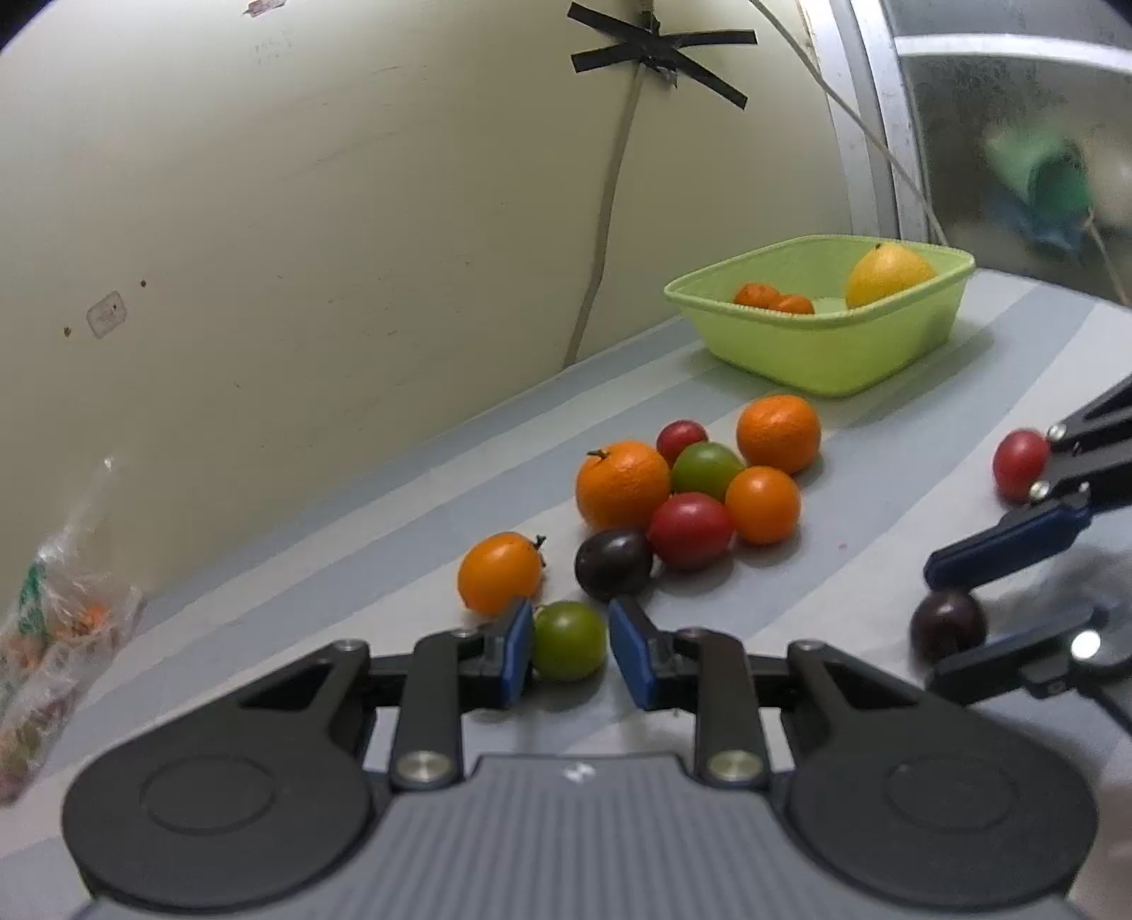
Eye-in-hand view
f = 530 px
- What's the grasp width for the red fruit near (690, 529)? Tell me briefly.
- Close to 1.2 inches.
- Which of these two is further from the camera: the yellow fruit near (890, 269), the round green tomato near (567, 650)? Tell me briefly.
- The yellow fruit lies farther out.
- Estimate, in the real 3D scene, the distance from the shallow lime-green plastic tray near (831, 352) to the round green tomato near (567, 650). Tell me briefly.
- Looks like 7.6 inches.
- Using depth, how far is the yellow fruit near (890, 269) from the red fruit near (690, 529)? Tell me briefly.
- Around 8.6 inches.
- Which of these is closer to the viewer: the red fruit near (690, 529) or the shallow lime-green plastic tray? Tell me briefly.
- The red fruit, I think.
